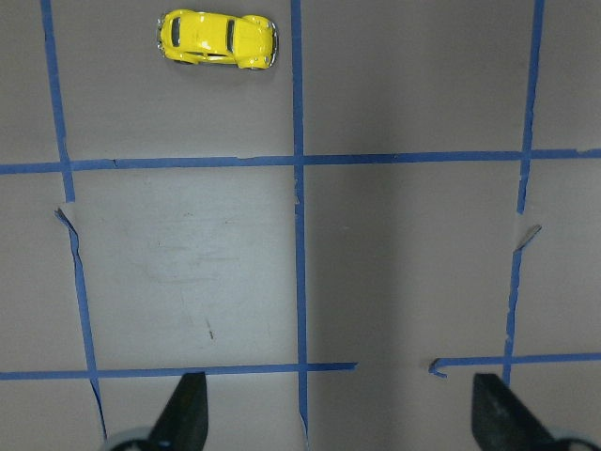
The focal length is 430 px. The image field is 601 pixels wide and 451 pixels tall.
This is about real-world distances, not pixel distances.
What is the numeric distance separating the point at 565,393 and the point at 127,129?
0.606m

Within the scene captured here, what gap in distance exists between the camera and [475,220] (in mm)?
487

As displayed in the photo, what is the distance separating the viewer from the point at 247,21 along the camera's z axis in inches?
16.60

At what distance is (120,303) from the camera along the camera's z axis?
1.640 ft

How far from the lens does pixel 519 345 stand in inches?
20.62

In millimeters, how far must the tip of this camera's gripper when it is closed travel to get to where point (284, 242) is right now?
332

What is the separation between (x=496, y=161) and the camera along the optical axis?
0.473 meters

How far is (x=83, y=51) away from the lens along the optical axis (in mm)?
440

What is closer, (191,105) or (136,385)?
(191,105)

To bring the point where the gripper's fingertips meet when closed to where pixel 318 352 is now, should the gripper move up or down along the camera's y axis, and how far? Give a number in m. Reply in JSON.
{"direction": "down", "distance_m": 0.095}

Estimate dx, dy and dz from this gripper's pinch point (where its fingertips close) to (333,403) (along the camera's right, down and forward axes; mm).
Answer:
(24, 162, 374)

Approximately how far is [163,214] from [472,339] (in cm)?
38.9

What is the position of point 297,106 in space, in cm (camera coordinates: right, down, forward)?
(-0.8, -12.4, 45.7)

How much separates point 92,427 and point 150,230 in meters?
0.267

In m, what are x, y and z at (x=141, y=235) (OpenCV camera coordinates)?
(-0.181, 0.012, 0.482)

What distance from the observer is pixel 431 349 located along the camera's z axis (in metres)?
0.522

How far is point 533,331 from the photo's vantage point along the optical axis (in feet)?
1.706

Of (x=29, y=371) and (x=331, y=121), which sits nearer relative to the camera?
(x=331, y=121)

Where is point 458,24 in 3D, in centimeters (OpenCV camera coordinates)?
(15.7, -20.3, 44.2)

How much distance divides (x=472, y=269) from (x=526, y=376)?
0.526 feet

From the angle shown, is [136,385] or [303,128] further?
[136,385]

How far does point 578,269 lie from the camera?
0.504m

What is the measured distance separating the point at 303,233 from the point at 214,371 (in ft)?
0.660

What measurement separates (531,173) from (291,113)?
0.270 metres

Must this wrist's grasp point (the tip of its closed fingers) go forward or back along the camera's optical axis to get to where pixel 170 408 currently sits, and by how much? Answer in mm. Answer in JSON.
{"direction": "back", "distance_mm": 39}
